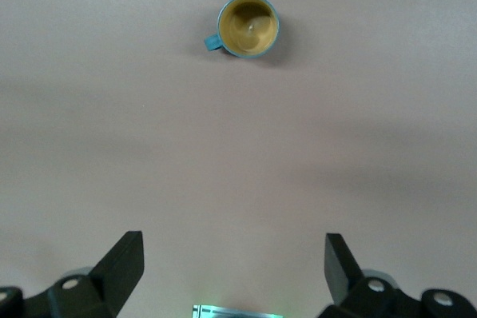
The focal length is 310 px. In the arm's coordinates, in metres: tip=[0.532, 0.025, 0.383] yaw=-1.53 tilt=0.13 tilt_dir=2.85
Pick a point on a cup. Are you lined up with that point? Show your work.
Cup: pixel (248, 22)
Spot straight below the gripper: (258, 108)
Error right in the picture ≈ -0.016 m
Error up in the picture ≈ 0.142 m
Picture right, in the arm's axes = (cos(yaw), sin(yaw)) = (cos(-1.53), sin(-1.53)) = (0.041, -0.999)
Picture up, in the arm's axes = (-sin(yaw), cos(yaw)) = (0.999, 0.041)
Move = error right × picture right + error up × picture up = -0.016 × (0.041, -0.999) + 0.142 × (0.999, 0.041) = (0.141, 0.022) m
Target = tip + move = (0.532, 0.025) + (0.141, 0.022) = (0.673, 0.047) m
Distance to move = √(0.141² + 0.022²) = 0.143 m
Lined up (within 0.02 m)? 0.143 ≥ 0.02, so no
